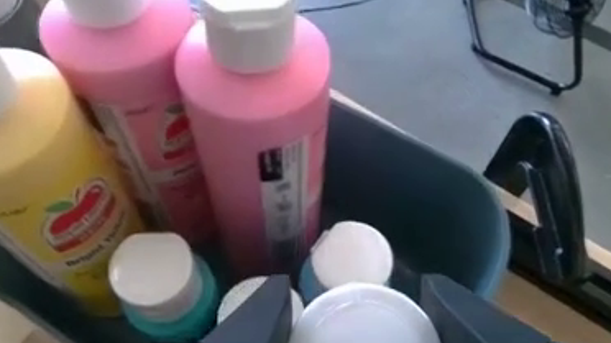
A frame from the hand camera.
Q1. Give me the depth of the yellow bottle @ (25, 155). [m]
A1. 0.15 meters or so.

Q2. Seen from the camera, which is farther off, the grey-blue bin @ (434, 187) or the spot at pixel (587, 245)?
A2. The spot at pixel (587, 245) is further away.

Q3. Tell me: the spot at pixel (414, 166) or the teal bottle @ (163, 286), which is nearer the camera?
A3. Pretty sure it's the teal bottle @ (163, 286).

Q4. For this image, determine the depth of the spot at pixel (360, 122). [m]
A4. 0.23 meters from the camera.

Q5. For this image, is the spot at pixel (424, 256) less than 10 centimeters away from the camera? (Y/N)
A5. N

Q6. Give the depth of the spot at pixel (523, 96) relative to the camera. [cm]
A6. 144 centimeters.

